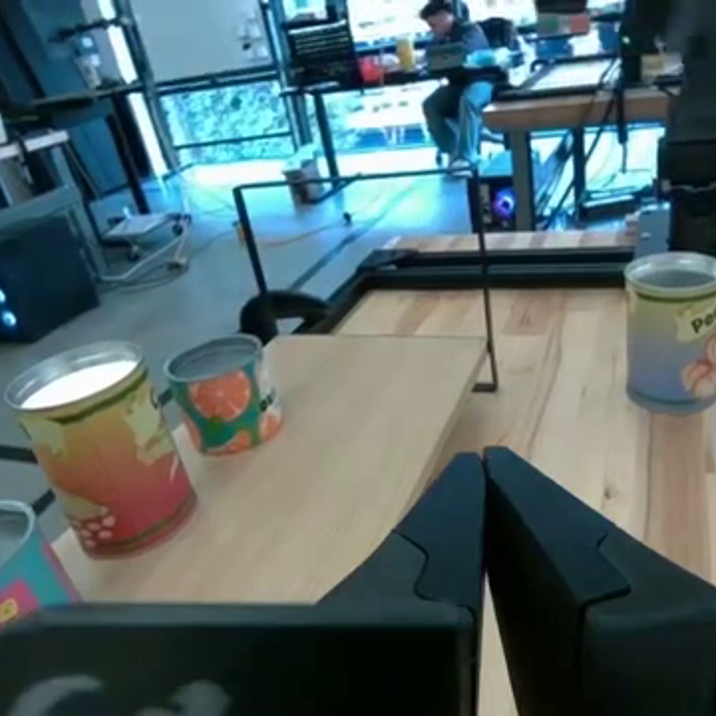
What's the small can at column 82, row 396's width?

6.5 cm

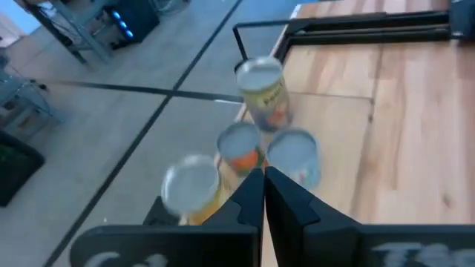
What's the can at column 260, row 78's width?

5.9 cm

